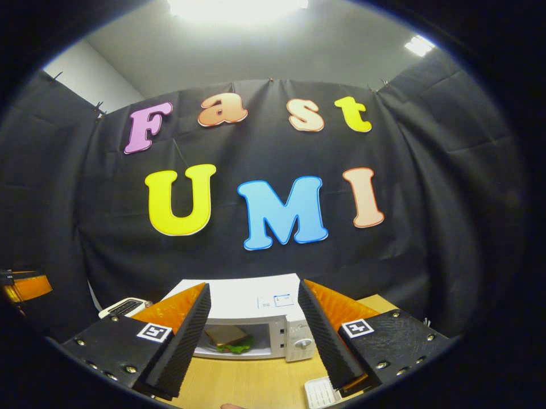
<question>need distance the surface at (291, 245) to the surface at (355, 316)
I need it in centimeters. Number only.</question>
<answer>65</answer>
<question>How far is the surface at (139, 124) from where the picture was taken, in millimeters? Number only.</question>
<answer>657</answer>
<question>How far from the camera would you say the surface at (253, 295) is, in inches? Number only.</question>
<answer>17</answer>
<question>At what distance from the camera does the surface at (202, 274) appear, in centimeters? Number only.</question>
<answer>64</answer>
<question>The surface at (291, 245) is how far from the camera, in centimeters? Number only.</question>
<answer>72</answer>
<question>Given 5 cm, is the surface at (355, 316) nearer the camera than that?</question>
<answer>no</answer>
